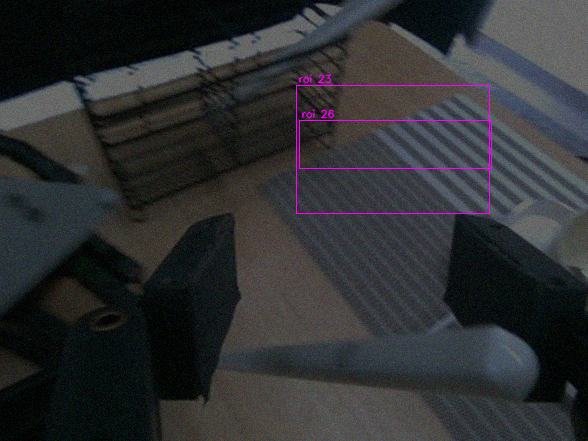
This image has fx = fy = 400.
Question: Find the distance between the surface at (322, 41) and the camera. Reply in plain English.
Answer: The distance between the lens and the surface at (322, 41) is 30.8 centimeters.

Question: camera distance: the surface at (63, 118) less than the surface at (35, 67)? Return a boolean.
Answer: True

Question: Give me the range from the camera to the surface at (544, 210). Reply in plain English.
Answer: The surface at (544, 210) appears at a camera distance of 37.2 centimeters.

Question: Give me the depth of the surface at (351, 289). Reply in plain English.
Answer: From where the picture was taken, the surface at (351, 289) is about 32.3 centimeters away.

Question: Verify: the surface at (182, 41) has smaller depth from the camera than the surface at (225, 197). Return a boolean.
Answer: False

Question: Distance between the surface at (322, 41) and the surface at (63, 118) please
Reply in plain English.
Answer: The direct distance between the surface at (322, 41) and the surface at (63, 118) works out to 29.1 centimeters.

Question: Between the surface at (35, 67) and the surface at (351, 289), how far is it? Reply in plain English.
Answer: The distance from the surface at (351, 289) to the surface at (35, 67) is 115.2 centimeters.

